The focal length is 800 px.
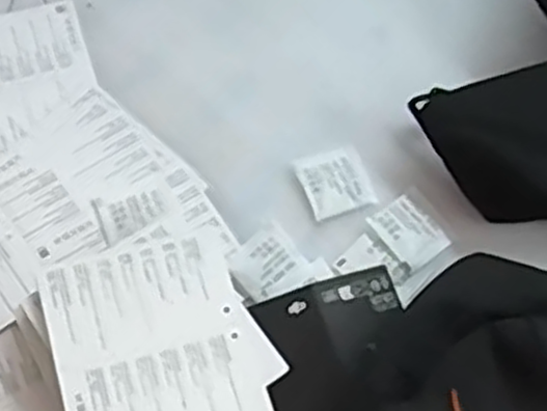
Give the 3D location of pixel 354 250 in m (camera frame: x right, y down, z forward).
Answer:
(0.046, 0.026, 0.459)

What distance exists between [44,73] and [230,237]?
0.156 metres

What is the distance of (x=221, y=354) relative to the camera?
378 millimetres

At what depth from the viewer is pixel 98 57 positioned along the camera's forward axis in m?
0.497

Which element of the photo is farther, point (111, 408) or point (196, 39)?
point (196, 39)

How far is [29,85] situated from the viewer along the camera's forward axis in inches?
18.88

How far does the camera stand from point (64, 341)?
0.369 meters

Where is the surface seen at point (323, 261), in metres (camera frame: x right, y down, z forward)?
(0.028, 0.031, 0.454)

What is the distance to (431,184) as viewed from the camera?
49.0cm

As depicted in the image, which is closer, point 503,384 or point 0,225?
point 503,384

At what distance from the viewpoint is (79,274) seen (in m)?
0.383

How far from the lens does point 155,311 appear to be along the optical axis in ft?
1.251

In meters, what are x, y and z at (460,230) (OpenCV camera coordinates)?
(0.109, 0.015, 0.480)

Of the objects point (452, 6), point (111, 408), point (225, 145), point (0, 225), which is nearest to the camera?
point (111, 408)

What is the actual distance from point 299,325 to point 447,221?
118 mm

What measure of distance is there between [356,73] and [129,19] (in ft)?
0.489

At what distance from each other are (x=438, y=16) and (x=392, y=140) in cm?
10.2

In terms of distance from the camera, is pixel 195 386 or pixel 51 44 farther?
pixel 51 44

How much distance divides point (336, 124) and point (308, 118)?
0.057ft

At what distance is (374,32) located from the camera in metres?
0.532

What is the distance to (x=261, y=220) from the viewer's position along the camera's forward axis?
459 millimetres

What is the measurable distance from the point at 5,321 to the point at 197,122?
0.542 ft

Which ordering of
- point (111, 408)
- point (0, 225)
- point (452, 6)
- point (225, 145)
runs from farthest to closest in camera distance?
1. point (452, 6)
2. point (225, 145)
3. point (0, 225)
4. point (111, 408)
